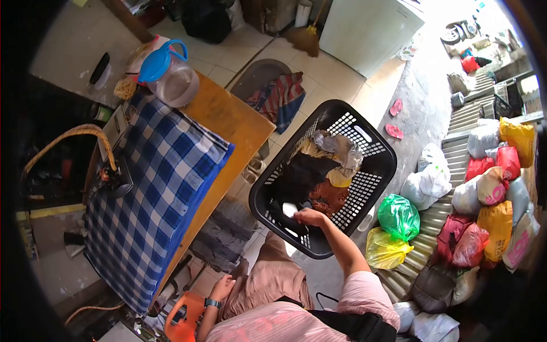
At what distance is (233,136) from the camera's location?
487 mm

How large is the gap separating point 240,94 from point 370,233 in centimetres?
147.9

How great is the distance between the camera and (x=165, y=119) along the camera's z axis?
454 mm

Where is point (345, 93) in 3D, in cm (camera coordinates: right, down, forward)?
(51.6, -57.5, 125.5)

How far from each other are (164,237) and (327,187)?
69.4cm

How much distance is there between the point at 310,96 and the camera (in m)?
1.221

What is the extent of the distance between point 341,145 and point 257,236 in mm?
845

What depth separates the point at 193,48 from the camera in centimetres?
114.2

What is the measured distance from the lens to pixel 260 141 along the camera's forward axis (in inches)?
19.44

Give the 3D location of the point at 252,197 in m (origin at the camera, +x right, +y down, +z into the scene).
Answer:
(-0.095, 0.108, 0.588)

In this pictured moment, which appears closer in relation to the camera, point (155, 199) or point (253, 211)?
point (155, 199)

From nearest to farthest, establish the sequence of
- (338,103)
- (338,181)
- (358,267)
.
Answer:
(358,267)
(338,103)
(338,181)

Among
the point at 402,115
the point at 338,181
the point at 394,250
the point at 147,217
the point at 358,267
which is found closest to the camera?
the point at 358,267

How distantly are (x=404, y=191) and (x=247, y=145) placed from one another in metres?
1.317

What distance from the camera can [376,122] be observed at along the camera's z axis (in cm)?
125.3

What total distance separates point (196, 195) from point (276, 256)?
39.2 cm

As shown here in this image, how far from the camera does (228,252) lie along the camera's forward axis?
3.735 ft

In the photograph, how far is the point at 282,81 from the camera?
1.215 meters

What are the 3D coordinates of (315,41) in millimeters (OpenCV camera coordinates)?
(275, -996, 1143)

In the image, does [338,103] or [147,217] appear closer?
[147,217]

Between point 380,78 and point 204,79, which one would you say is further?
point 380,78

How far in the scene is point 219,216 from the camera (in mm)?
1127

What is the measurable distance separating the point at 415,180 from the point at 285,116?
3.736 feet
